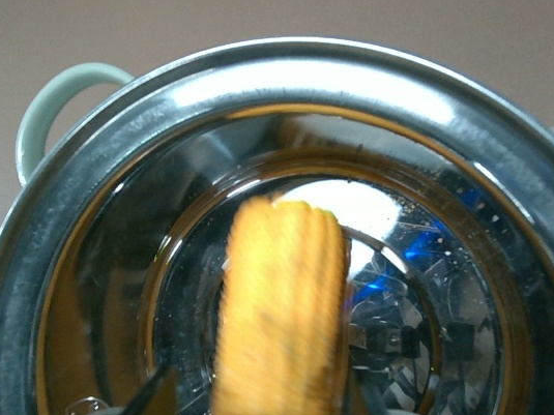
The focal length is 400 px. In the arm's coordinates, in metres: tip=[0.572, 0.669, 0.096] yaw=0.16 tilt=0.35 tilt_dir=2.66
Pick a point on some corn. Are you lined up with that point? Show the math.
Corn: at (277, 372)
Going straight down, the gripper lands at: (266, 385)
Offset right in the image ≈ 0.009 m
Offset up in the image ≈ 0.009 m
Image right, in the arm's axes = (cos(yaw), sin(yaw)) = (cos(0.16), sin(0.16)) = (0.987, 0.159)
Image up, in the arm's axes = (-sin(yaw), cos(yaw)) = (-0.159, 0.987)
Move = offset right × image right + offset up × image up = 0.009 × (0.987, 0.159) + 0.009 × (-0.159, 0.987) = (0.007, 0.010) m
Goal = tip + move = (0.572, 0.669) + (0.007, 0.010) = (0.579, 0.679) m
Distance to move = √(0.007² + 0.010²) = 0.012 m
Lined up (within 0.02 m)? 0.012 < 0.02, so yes
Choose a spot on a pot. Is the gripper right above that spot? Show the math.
Pot: at (484, 232)
Going straight down, the gripper lands at: (266, 385)
Offset right in the image ≈ 0.087 m
Offset up in the image ≈ 0.059 m
Image right, in the arm's axes = (cos(yaw), sin(yaw)) = (cos(0.16), sin(0.16)) = (0.987, 0.159)
Image up, in the arm's axes = (-sin(yaw), cos(yaw)) = (-0.159, 0.987)
Move = offset right × image right + offset up × image up = 0.087 × (0.987, 0.159) + 0.059 × (-0.159, 0.987) = (0.076, 0.072) m
Goal = tip + move = (0.572, 0.669) + (0.076, 0.072) = (0.648, 0.741) m
Distance to move = √(0.076² + 0.072²) = 0.105 m
Lined up (within 0.02 m)? 0.105 ≥ 0.02, so no
